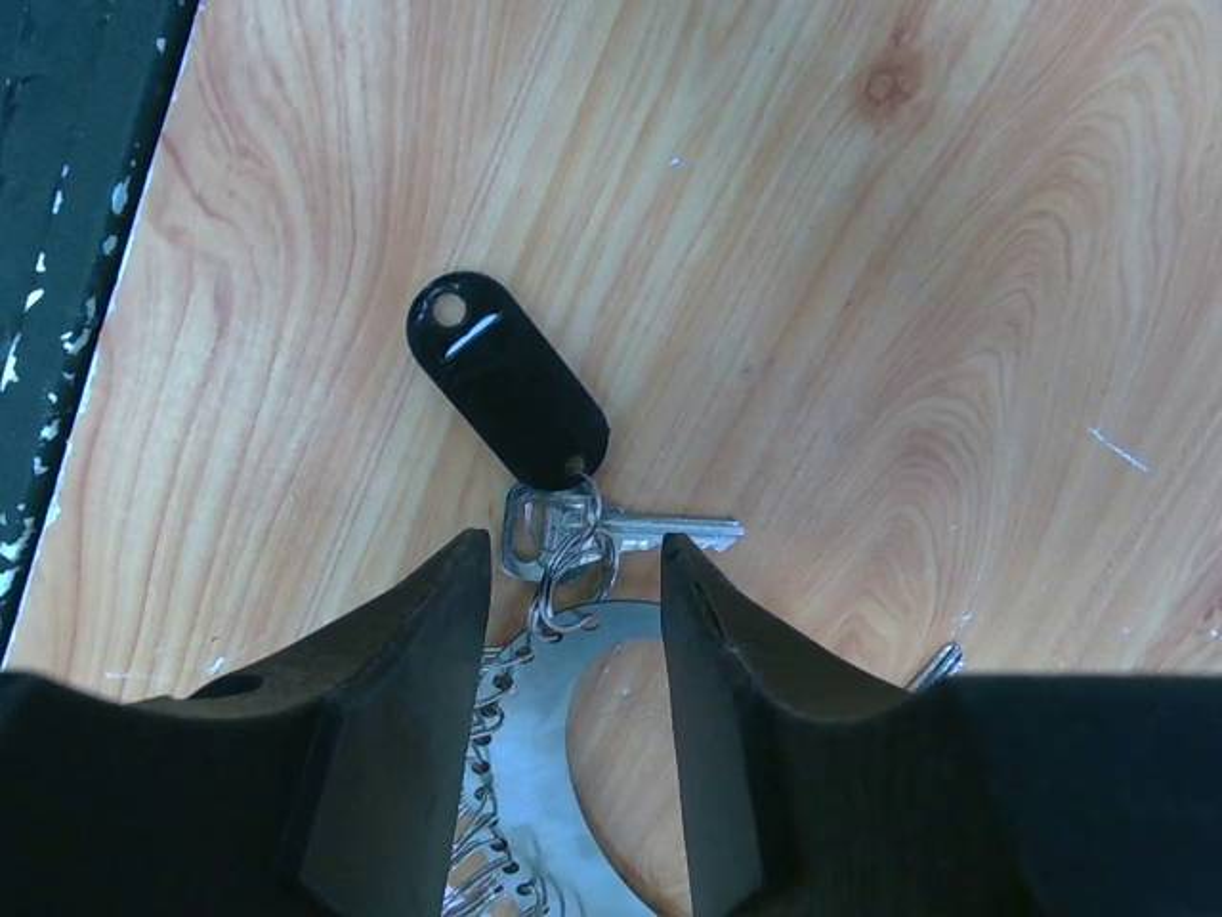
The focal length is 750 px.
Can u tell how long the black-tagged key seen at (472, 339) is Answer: 0.046 m
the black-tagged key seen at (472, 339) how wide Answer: 0.022 m
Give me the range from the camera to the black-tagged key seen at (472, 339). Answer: 0.142 m
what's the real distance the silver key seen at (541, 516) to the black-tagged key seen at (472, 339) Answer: 0.040 m
